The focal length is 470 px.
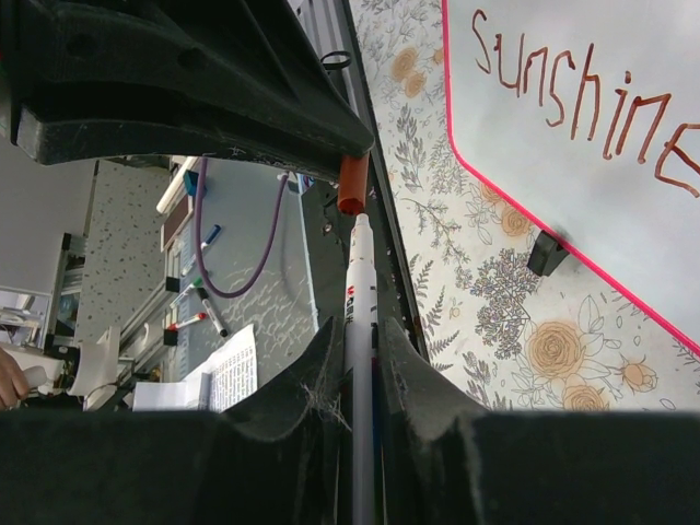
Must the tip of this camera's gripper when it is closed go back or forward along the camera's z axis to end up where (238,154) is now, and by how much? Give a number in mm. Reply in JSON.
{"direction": "forward", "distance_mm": 41}

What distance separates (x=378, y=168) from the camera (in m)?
0.517

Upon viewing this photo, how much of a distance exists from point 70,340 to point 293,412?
7.867 feet

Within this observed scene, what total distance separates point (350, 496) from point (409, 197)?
0.399 metres

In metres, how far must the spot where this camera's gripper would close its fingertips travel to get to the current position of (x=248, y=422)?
0.082

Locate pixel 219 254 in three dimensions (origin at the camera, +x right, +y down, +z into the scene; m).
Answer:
(-0.214, -0.013, 0.786)

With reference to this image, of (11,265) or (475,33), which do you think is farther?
(11,265)

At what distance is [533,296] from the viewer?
34.4 centimetres

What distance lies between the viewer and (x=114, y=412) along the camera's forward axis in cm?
3.5

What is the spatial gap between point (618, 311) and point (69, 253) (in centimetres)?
248.8

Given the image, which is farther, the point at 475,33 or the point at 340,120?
the point at 475,33

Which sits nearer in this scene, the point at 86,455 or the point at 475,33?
the point at 86,455

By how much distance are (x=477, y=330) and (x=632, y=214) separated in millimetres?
161

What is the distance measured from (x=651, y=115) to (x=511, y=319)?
18.4 cm

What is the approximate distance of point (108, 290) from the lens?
226.9cm

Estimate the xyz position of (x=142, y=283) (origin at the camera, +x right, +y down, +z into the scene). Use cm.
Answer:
(-101.9, 10.6, 235.4)

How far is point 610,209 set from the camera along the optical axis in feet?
0.832

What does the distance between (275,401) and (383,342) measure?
0.043 metres

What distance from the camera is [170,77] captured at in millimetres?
154

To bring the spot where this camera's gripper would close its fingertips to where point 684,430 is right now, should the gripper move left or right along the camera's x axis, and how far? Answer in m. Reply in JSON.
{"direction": "right", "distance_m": 0.019}

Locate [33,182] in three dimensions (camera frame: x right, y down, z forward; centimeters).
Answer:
(-150.6, -38.2, 228.4)

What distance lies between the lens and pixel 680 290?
231 mm

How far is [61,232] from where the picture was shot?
228.1 centimetres

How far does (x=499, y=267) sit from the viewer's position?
0.372m

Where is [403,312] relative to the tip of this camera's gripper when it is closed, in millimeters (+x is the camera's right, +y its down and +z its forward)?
(46, 26, 291)

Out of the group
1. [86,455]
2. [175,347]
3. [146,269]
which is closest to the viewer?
[86,455]

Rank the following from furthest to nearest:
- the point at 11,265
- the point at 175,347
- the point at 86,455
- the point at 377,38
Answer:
the point at 11,265 → the point at 175,347 → the point at 377,38 → the point at 86,455
